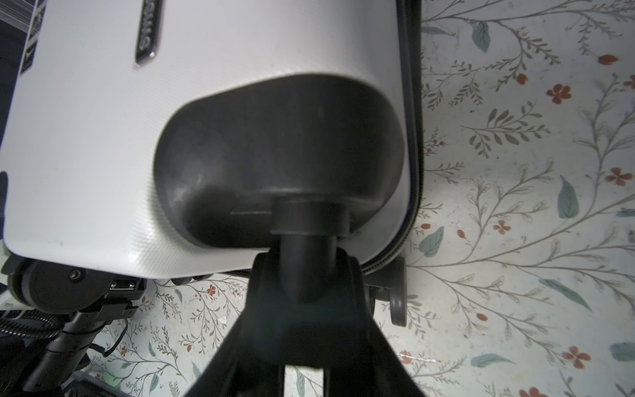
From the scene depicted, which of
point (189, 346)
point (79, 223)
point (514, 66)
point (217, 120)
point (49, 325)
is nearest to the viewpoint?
point (217, 120)

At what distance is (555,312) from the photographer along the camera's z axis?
0.186m

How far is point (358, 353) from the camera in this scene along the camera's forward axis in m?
0.063

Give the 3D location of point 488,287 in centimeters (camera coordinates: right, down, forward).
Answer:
(16.9, 8.2, 20.5)

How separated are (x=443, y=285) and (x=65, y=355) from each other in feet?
1.446

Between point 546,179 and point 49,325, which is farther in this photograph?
point 49,325

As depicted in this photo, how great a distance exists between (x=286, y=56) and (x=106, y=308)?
0.351 m

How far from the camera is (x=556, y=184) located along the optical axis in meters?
0.196

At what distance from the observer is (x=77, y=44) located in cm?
11.9

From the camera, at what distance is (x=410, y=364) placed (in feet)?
0.730

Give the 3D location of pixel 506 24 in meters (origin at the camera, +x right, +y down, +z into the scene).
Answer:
(0.205, -0.161, 0.226)

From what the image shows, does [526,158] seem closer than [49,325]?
Yes

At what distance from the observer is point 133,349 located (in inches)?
15.46

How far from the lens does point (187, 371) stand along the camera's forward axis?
33.8 cm

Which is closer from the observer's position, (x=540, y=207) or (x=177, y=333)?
(x=540, y=207)

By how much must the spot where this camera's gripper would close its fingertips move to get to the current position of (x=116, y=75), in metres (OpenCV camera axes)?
(-0.080, -0.098, 0.000)

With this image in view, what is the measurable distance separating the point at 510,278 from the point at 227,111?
0.265 meters

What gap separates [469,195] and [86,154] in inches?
11.25

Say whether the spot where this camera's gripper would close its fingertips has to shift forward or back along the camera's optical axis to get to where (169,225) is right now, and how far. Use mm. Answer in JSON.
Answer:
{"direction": "back", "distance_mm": 19}

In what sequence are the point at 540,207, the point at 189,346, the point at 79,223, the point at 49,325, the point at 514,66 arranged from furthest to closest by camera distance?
1. the point at 189,346
2. the point at 49,325
3. the point at 514,66
4. the point at 540,207
5. the point at 79,223

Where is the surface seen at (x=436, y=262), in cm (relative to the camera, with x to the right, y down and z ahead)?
(13.2, 6.5, 22.4)

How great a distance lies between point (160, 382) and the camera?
14.03 inches

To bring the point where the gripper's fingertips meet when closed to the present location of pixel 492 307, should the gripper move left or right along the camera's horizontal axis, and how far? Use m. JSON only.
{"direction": "right", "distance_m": 0.172}

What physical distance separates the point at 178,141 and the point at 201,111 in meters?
0.011

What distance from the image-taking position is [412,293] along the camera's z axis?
0.230m

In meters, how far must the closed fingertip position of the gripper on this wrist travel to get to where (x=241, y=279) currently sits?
0.251

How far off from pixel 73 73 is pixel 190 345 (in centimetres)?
36.2
